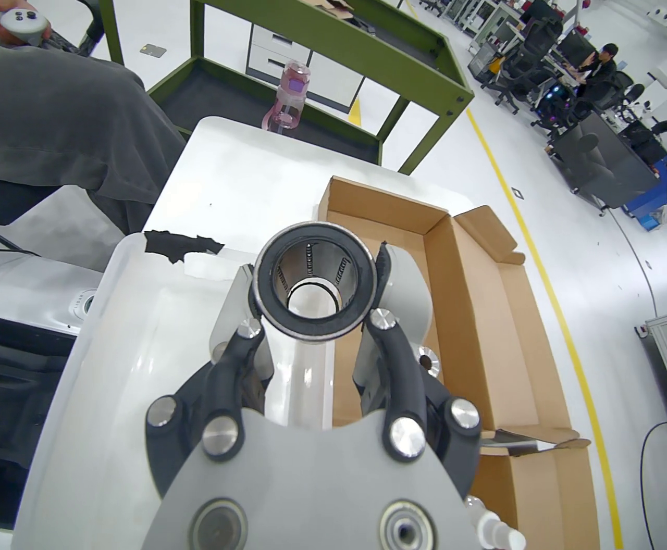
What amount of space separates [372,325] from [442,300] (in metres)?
0.346

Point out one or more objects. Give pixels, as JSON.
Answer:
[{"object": "metal ring", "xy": [315, 330]}, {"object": "clear tub", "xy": [131, 323]}]

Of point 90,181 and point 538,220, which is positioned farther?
point 538,220

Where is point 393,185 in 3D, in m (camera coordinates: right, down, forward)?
(0.138, -0.166, 0.515)

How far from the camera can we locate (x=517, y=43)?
114.61 inches

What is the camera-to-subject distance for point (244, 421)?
0.199ft

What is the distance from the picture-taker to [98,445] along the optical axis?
0.215 metres

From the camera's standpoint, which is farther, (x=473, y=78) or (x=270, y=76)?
(x=473, y=78)

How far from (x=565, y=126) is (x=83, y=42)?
4798mm

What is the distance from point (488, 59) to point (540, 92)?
89.0cm

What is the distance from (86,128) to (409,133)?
6.648ft

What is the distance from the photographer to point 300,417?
253 mm

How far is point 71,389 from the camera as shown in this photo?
15.8cm

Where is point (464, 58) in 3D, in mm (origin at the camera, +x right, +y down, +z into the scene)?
(2132, -3200, 3611)

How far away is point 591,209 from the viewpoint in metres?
2.642

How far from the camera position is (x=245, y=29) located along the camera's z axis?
184.9 centimetres

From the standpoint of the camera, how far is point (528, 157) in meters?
2.597

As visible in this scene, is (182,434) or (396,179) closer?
(182,434)
